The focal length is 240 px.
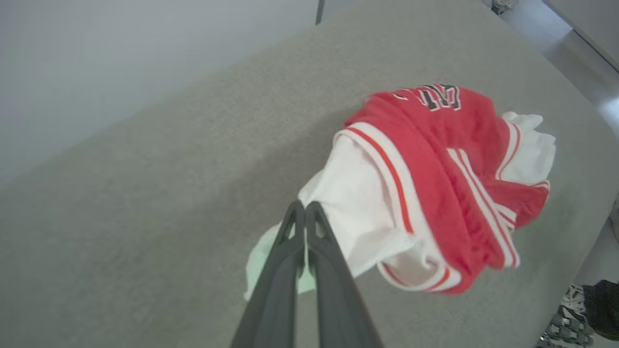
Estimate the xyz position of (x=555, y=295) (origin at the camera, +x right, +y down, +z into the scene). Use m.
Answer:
(0.311, 0.162, 0.278)

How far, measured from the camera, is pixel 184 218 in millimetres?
242

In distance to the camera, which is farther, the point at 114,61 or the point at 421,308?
the point at 114,61

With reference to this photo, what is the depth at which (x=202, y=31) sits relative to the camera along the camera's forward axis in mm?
368

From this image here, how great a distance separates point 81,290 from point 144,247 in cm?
6.5

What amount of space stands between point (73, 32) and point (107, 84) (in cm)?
8.6

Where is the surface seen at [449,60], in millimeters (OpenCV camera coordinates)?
(243, -184, 402)

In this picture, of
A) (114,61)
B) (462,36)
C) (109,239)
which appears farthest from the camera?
(462,36)

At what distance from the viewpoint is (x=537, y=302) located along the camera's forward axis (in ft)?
0.885

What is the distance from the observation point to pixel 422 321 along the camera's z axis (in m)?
0.236

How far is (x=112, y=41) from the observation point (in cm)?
30.4

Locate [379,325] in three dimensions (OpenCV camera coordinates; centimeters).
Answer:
(7.0, 15.4, 22.7)

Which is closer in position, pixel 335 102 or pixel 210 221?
pixel 210 221

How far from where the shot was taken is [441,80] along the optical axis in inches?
14.74

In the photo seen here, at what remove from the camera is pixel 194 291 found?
21.7cm

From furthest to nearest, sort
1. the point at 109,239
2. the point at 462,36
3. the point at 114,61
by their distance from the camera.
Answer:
1. the point at 462,36
2. the point at 114,61
3. the point at 109,239

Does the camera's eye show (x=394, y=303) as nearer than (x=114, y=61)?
Yes

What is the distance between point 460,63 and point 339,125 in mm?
272

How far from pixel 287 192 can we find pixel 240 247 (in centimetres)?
7.4

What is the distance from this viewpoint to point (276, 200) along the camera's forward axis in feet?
0.851

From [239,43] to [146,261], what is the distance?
0.376 m

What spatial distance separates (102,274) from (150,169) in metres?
0.109

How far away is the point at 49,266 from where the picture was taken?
0.213 m
